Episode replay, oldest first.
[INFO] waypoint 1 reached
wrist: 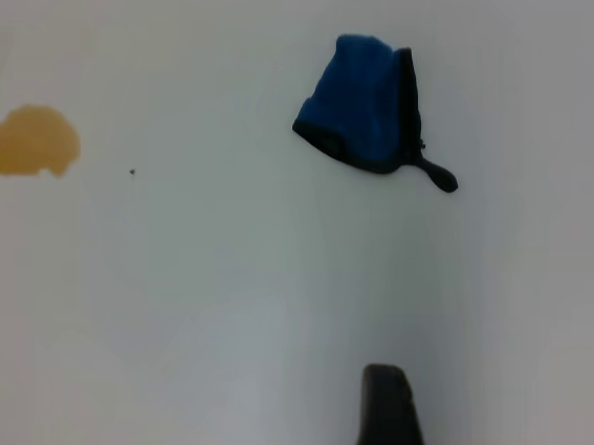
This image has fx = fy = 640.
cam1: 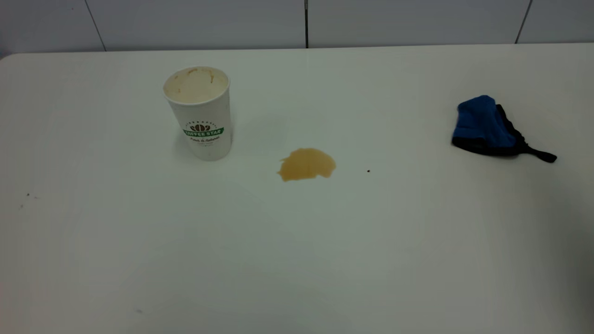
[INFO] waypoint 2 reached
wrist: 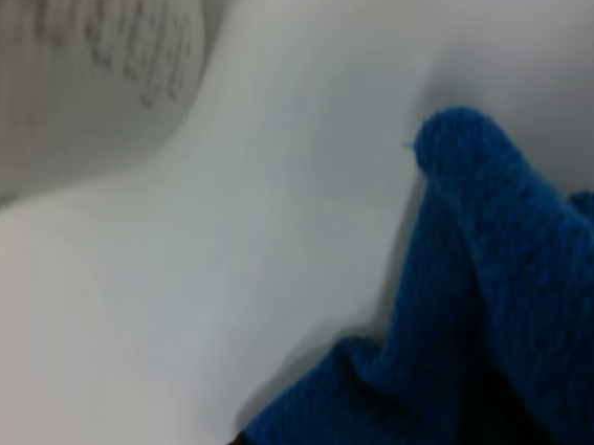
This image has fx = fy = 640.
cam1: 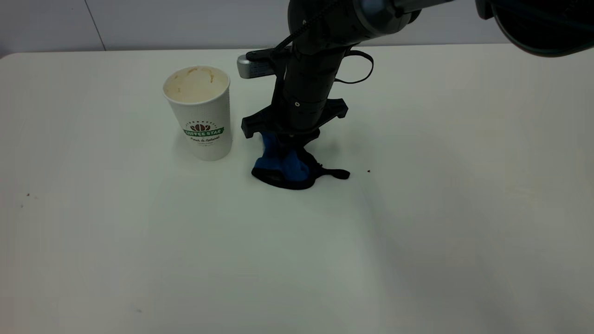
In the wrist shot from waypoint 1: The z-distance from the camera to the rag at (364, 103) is 52.4cm.
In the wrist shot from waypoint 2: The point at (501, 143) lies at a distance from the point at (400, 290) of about 3.5cm.
